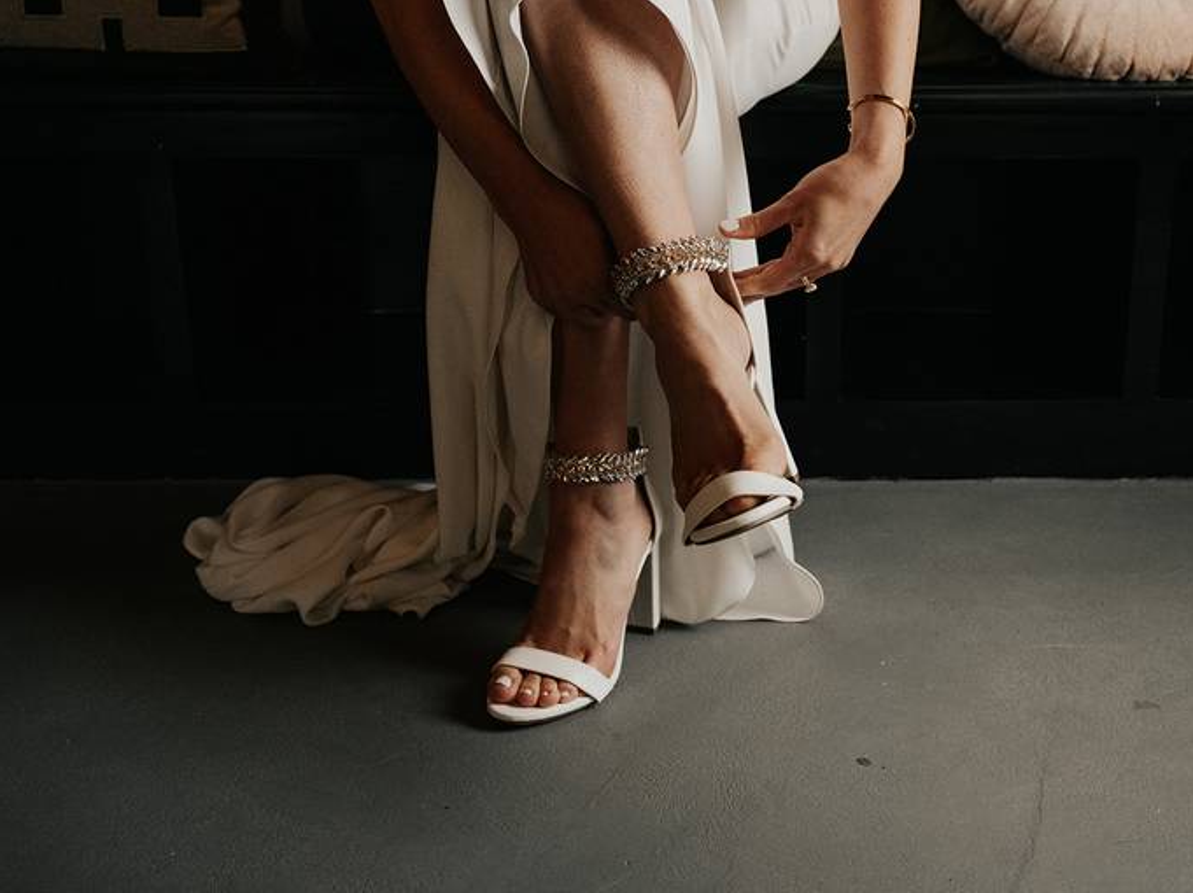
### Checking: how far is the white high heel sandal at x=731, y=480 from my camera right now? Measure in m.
1.92

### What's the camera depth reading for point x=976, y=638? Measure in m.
2.20

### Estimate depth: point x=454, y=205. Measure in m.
2.20

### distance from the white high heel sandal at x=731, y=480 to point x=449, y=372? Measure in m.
0.42

